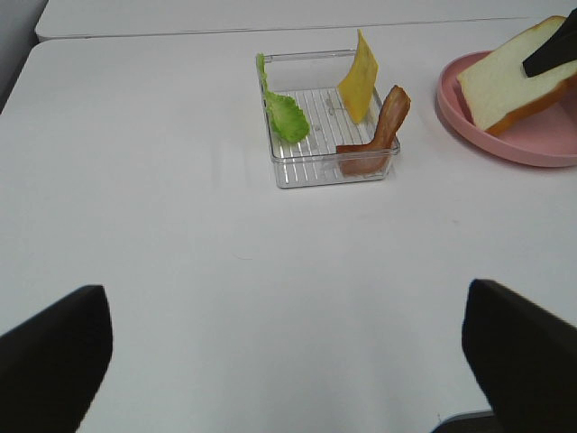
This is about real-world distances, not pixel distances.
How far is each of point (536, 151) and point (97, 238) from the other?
485 millimetres

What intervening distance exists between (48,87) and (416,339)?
1.770 ft

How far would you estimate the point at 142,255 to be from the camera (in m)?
0.420

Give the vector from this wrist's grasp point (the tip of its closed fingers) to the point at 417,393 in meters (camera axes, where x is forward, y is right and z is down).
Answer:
(0.221, 0.100, 0.118)

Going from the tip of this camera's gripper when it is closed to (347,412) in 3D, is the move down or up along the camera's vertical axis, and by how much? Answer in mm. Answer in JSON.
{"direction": "down", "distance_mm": 128}

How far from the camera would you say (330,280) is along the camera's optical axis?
1.328ft

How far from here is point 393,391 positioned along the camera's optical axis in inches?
13.47

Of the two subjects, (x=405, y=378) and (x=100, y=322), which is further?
(x=405, y=378)

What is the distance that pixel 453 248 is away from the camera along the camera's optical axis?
432 millimetres

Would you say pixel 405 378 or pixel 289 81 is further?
pixel 289 81

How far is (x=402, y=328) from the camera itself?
0.376 m

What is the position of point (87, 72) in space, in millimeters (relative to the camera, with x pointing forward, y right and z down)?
(610, -272, -169)

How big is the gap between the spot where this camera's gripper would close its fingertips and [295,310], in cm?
27.2

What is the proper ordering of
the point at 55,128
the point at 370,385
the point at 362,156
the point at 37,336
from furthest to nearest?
the point at 55,128 → the point at 362,156 → the point at 370,385 → the point at 37,336

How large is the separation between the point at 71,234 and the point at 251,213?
175mm

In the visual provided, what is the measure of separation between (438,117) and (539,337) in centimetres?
50.8

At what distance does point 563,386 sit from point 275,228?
14.40 inches

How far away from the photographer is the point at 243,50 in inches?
25.82

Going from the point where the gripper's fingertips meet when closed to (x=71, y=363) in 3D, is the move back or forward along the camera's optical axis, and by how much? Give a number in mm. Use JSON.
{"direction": "back", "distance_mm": 20}

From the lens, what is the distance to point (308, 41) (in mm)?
673

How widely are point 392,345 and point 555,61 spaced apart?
33.2 cm

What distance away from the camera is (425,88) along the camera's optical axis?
0.600 m

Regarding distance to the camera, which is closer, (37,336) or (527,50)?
(37,336)

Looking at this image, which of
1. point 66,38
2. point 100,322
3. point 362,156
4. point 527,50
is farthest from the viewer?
point 66,38

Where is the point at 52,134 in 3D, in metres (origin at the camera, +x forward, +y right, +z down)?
(0.527, -0.275, -0.073)

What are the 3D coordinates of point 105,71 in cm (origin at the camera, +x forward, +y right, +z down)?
(61.3, -24.7, -17.1)

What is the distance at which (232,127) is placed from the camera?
54.3 cm
